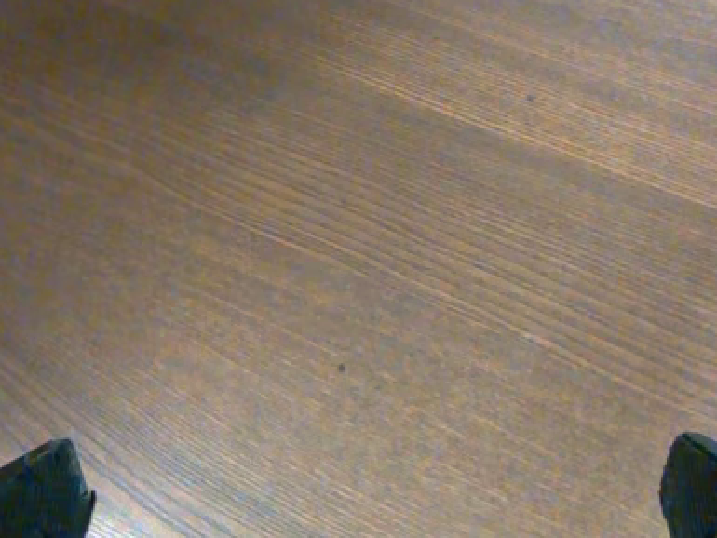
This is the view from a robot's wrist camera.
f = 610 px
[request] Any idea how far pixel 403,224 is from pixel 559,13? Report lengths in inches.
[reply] About 6.3 in
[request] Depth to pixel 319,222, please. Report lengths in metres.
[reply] About 0.352 m
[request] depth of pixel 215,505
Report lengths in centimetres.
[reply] About 32.4 cm
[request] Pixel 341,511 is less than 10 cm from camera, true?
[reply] No
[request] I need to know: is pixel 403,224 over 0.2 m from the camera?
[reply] Yes
